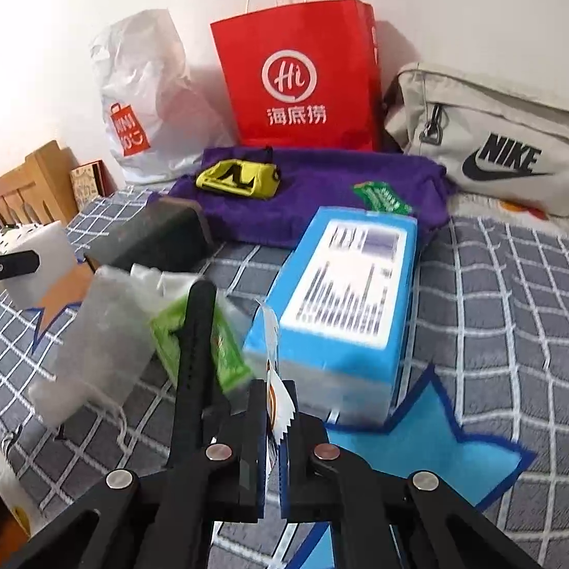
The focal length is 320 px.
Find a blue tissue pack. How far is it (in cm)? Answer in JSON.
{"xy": [338, 298], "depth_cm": 19.2}
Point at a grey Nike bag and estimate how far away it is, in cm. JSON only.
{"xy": [504, 140], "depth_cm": 28.8}
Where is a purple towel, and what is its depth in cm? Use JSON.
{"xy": [315, 179], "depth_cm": 42.9}
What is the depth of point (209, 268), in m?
0.331
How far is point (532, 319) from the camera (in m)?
0.207
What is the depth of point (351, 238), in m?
0.229
